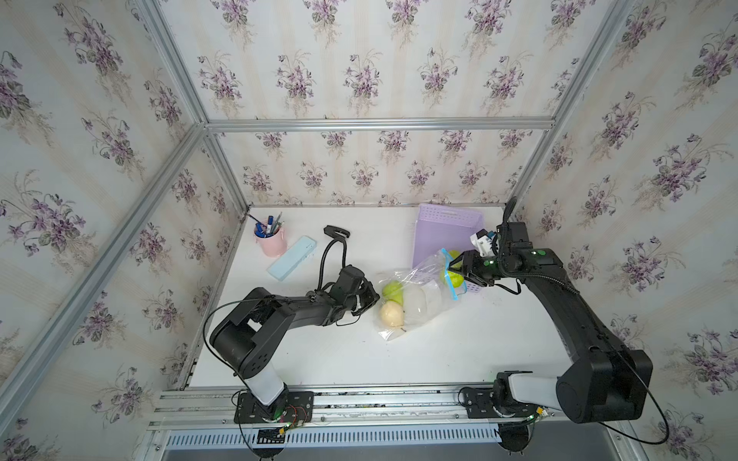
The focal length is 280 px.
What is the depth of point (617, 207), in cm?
77.4
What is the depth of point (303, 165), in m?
1.118
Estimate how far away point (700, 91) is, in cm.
58.3
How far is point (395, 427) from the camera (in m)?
0.728
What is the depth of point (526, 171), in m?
1.126
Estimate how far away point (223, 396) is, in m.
0.774
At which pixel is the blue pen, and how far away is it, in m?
(270, 218), 1.017 m
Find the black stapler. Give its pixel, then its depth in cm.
(331, 231), 111.7 cm
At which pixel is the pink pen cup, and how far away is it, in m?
(276, 245), 1.028 m
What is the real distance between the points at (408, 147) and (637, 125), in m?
0.644
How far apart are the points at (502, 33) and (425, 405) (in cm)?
105.9
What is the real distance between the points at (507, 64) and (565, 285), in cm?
70.2
